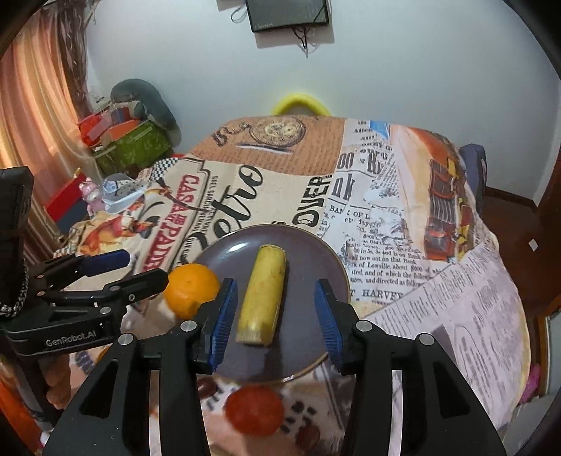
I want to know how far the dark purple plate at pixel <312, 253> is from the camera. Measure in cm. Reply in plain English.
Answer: The z-distance from the camera to the dark purple plate at pixel <312, 253> is 24.5 cm.
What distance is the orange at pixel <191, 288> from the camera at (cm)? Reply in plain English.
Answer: The orange at pixel <191, 288> has a depth from the camera of 20.0 cm.
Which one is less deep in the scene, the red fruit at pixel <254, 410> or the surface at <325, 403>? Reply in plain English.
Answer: Of the red fruit at pixel <254, 410> and the surface at <325, 403>, the lower depth value goes to the red fruit at pixel <254, 410>.
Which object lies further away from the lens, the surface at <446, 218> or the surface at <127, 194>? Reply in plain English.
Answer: From the camera's viewpoint, the farther of the surface at <446, 218> and the surface at <127, 194> is the surface at <127, 194>.
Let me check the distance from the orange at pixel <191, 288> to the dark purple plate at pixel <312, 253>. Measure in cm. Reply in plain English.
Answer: From the orange at pixel <191, 288> to the dark purple plate at pixel <312, 253> it is 13.8 cm.
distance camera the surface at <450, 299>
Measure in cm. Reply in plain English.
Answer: The scene depth at the surface at <450, 299> is 18.1 cm.
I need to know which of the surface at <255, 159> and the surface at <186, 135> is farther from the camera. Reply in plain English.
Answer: Of the surface at <255, 159> and the surface at <186, 135>, the camera is farther from the surface at <186, 135>.
